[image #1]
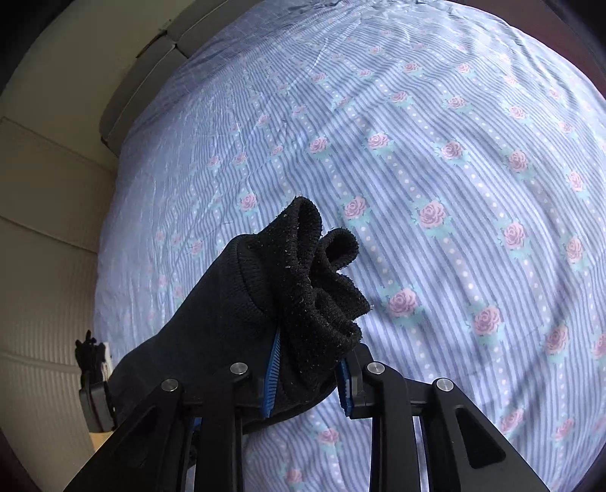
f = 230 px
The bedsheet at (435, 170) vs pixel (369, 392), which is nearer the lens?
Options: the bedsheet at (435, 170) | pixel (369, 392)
pixel (369, 392)
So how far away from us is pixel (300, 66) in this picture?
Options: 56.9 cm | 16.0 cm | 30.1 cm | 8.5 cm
30.1 cm
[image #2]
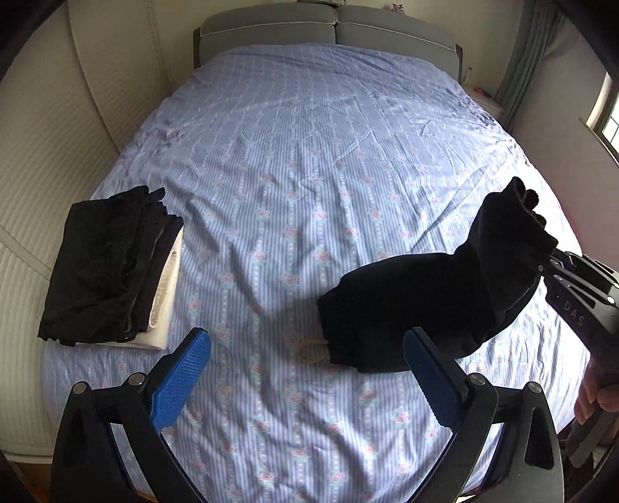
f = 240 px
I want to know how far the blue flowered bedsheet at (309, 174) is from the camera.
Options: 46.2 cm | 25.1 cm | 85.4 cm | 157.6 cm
46.2 cm
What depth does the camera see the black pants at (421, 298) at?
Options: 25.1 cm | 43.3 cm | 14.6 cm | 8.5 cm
25.1 cm
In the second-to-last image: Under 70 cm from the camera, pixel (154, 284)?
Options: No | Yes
Yes
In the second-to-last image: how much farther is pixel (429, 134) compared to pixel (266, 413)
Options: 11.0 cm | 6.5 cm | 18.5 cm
11.0 cm
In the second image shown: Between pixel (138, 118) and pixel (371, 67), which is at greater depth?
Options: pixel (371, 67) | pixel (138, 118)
pixel (138, 118)
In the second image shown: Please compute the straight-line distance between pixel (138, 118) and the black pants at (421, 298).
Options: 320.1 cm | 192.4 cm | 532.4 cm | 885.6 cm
192.4 cm
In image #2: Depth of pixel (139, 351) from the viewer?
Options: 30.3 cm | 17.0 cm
30.3 cm
